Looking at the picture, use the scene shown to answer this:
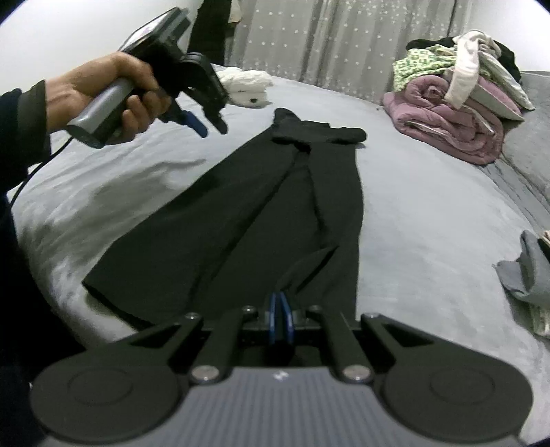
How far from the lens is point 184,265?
217 mm

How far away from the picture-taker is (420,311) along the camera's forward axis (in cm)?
23.5

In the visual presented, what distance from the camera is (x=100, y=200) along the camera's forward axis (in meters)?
0.266

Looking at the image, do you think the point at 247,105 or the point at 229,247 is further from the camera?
the point at 247,105

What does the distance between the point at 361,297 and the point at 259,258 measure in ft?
0.350

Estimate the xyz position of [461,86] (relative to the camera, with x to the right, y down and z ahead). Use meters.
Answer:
(0.709, -0.588, 0.677)

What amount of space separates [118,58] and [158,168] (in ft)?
0.636

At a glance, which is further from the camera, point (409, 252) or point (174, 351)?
point (409, 252)

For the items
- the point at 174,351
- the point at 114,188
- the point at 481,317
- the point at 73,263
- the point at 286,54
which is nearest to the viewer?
the point at 174,351

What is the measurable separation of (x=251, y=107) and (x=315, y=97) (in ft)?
1.663

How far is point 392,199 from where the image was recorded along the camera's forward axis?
1.357 ft

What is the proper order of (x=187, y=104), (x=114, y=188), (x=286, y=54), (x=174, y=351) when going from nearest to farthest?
(x=174, y=351)
(x=114, y=188)
(x=187, y=104)
(x=286, y=54)

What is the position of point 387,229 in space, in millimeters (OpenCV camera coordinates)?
(151, -10, 339)

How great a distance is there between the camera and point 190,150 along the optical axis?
40.8 cm

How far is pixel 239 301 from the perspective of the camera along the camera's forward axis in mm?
209

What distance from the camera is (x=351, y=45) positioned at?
1.940 m

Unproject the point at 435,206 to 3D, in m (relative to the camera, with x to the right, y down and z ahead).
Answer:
(0.307, -0.061, 0.437)

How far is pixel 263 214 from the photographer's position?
30.7 centimetres

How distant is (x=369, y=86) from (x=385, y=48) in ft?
1.554

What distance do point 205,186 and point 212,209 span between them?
5.4 cm

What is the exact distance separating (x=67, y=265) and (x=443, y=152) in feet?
3.788

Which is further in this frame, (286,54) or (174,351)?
(286,54)

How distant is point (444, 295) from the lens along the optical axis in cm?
25.6
